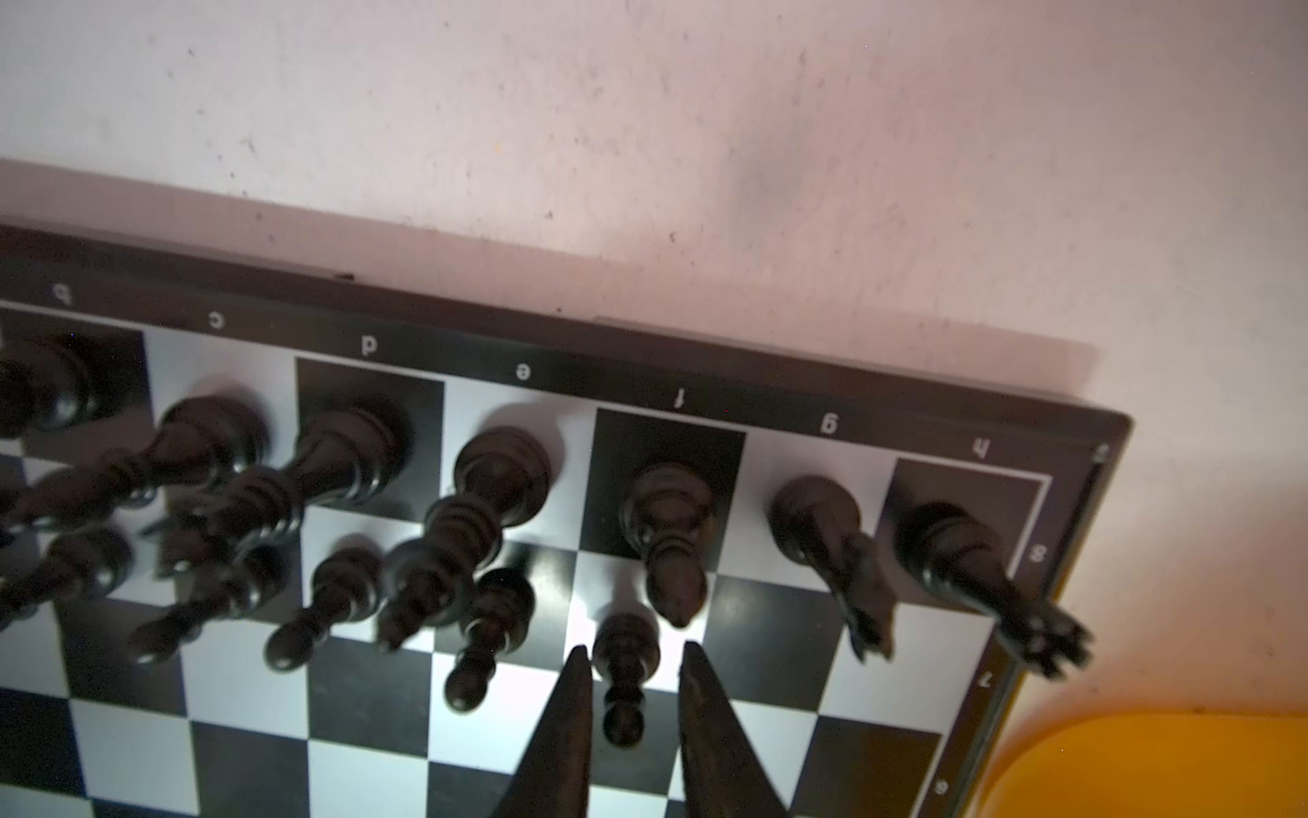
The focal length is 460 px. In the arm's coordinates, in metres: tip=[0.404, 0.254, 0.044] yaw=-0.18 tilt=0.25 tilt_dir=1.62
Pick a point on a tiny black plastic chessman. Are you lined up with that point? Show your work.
Tiny black plastic chessman: at (501, 464)
Going straight down, the gripper lands at: (624, 668)
Error right in the picture ≈ -0.024 m
Error up in the picture ≈ 0.040 m
Picture right, in the arm's axes = (cos(yaw), sin(yaw)) = (cos(-0.18), sin(-0.18)) = (0.984, -0.179)
Picture up, in the arm's axes = (-sin(yaw), cos(yaw)) = (0.179, 0.984)
Move = error right × picture right + error up × picture up = -0.024 × (0.984, -0.179) + 0.040 × (0.179, 0.984) = (-0.016, 0.044) m
Goal = tip + move = (0.404, 0.254) + (-0.016, 0.044) = (0.388, 0.298) m
Length of the move = √((-0.016)² + 0.044²) = 0.047 m
Lined up (within 0.02 m)? 0.047 ≥ 0.02, so no
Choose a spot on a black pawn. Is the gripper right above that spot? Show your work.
Black pawn: at (497, 620)
Going straight down, the gripper lands at: (624, 668)
Error right in the picture ≈ -0.028 m
Error up in the picture ≈ 0.006 m
Picture right, in the arm's axes = (cos(yaw), sin(yaw)) = (cos(-0.18), sin(-0.18)) = (0.984, -0.179)
Picture up, in the arm's axes = (-sin(yaw), cos(yaw)) = (0.179, 0.984)
Move = error right × picture right + error up × picture up = -0.028 × (0.984, -0.179) + 0.006 × (0.179, 0.984) = (-0.026, 0.011) m
Goal = tip + move = (0.404, 0.254) + (-0.026, 0.011) = (0.378, 0.265) m
Length of the move = √((-0.026)² + 0.011²) = 0.028 m
Lined up (within 0.02 m)? 0.028 ≥ 0.02, so no
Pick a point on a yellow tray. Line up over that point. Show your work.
Yellow tray: at (1119, 765)
Going straight down, the gripper lands at: (624, 668)
Error right in the picture ≈ 0.120 m
Error up in the picture ≈ -0.034 m
Picture right, in the arm's axes = (cos(yaw), sin(yaw)) = (cos(-0.18), sin(-0.18)) = (0.984, -0.179)
Picture up, in the arm's axes = (-sin(yaw), cos(yaw)) = (0.179, 0.984)
Move = error right × picture right + error up × picture up = 0.120 × (0.984, -0.179) + (-0.034) × (0.179, 0.984) = (0.112, -0.055) m
Goal = tip + move = (0.404, 0.254) + (0.112, -0.055) = (0.516, 0.199) m
Length of the move = √(0.112² + (-0.055)²) = 0.125 m
Lined up before moving (within 0.02 m)? 0.125 ≥ 0.02, so no
